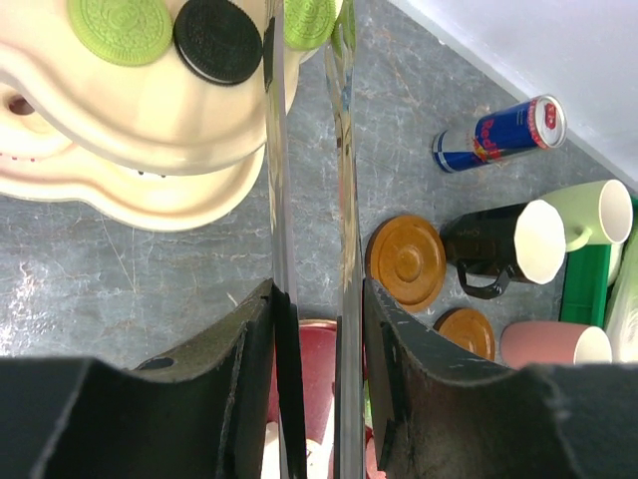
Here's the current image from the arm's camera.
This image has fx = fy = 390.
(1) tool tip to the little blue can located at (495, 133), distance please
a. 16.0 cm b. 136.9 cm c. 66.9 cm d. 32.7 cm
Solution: d
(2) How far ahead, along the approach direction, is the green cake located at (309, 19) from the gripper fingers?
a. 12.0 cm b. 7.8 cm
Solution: a
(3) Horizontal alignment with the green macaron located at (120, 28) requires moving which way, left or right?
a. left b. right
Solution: a
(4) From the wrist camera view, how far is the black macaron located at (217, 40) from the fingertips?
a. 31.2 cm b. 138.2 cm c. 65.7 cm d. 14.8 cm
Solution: d
